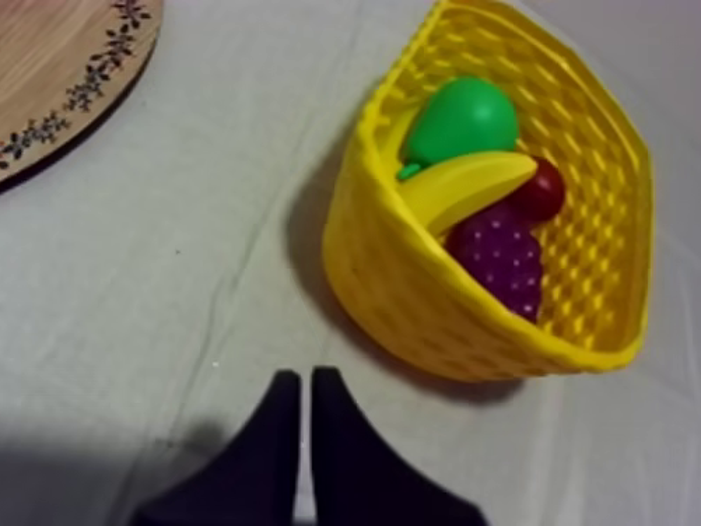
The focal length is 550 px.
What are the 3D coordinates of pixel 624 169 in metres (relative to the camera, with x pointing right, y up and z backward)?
(0.188, 0.064, -0.335)

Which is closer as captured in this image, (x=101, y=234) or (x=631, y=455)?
(x=101, y=234)

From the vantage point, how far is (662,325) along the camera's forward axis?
1.395 ft

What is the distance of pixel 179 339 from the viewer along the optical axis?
251 mm

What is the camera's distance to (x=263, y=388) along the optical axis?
25.9 centimetres

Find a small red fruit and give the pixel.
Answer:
(546, 183)

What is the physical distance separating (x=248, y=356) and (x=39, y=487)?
0.121 metres

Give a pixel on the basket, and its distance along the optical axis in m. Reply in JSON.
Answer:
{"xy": [402, 273], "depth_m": 0.222}

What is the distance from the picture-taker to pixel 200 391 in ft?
0.805

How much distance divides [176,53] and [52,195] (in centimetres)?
12.8

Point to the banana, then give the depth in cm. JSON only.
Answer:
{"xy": [468, 189], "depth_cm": 29.3}

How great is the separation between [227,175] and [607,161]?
0.255 m

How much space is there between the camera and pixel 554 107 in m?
0.355

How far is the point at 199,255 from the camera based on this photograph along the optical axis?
0.273 m

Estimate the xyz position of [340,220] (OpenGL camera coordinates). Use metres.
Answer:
(-0.005, 0.020, -0.251)

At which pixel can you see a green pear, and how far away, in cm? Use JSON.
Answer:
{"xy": [466, 118], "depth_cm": 31.9}

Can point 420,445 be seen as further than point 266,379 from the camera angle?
Yes

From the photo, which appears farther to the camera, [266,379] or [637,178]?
[637,178]

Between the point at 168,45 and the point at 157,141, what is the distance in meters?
0.079

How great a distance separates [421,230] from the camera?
0.659 ft

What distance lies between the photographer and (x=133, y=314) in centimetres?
24.5
